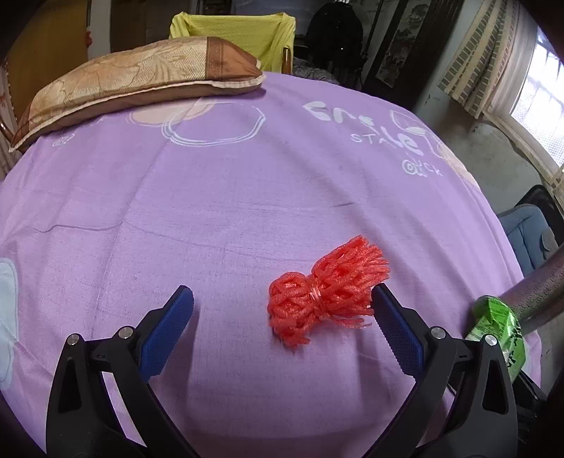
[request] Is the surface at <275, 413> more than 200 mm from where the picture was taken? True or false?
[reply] false
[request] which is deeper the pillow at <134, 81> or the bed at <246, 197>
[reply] The pillow, I'd say.
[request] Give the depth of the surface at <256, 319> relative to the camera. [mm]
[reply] Approximately 117 mm.
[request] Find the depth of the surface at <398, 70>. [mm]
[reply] Close to 1006 mm.
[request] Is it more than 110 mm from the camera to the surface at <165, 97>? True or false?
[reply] true
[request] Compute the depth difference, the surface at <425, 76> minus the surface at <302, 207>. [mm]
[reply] 723 mm behind.
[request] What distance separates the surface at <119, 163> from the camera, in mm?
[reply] Estimated at 175 mm.
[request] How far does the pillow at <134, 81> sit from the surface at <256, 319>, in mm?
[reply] 377 mm
